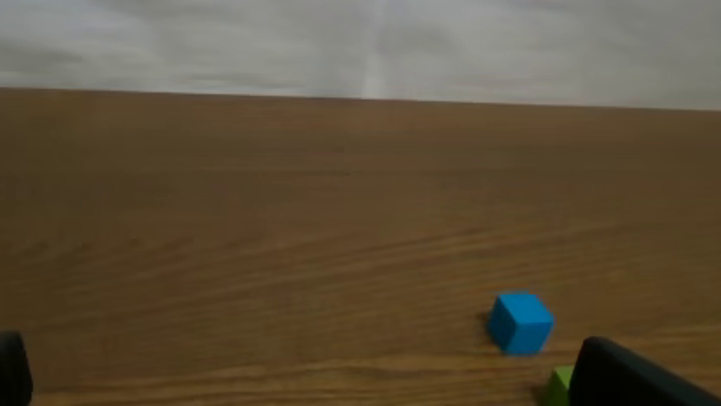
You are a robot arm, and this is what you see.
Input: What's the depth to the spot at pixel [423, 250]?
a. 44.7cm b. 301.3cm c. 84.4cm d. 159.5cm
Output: a.
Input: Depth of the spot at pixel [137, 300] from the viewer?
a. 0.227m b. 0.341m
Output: b.
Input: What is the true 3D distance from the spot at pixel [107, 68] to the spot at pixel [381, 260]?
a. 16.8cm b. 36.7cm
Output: b.
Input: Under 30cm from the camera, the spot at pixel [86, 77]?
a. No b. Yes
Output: a.
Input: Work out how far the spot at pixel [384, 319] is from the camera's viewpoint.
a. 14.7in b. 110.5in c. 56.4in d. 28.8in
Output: a.
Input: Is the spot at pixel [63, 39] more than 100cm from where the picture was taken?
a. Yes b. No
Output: b.
